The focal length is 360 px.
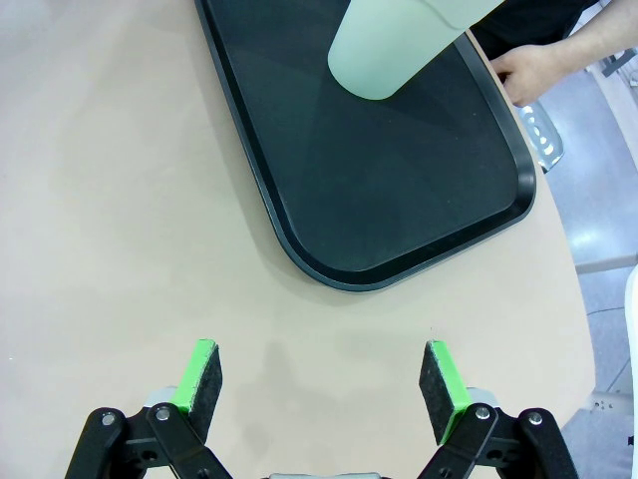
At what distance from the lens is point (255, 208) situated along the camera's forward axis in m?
0.24

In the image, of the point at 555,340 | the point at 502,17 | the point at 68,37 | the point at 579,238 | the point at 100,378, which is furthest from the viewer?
the point at 579,238

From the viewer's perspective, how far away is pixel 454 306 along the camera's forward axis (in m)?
0.27

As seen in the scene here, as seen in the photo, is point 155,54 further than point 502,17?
No

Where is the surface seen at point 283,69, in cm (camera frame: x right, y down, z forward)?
(-2.9, -14.1, 26.0)

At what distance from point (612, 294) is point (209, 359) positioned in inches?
84.59

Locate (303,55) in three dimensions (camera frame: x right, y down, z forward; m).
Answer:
(-0.014, -0.158, 0.268)

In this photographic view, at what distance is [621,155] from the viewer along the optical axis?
178.2 centimetres

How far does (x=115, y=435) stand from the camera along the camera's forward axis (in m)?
0.07

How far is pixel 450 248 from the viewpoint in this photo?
26.4cm

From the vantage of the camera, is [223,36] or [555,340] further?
[555,340]

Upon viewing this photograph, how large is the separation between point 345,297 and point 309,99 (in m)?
0.15

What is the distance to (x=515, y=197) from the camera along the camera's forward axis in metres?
0.31

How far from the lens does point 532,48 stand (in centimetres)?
34.6

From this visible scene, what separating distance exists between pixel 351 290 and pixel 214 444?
5.47 inches

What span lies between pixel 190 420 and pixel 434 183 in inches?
9.92

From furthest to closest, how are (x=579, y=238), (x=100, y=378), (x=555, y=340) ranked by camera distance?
(x=579, y=238), (x=555, y=340), (x=100, y=378)

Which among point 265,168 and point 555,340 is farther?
point 555,340

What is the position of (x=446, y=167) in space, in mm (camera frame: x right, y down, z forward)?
(107, -68, 287)

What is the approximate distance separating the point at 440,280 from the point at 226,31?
266 millimetres

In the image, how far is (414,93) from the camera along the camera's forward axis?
11.50 inches

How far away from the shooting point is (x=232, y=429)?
21.2 centimetres

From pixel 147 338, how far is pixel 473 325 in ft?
0.80
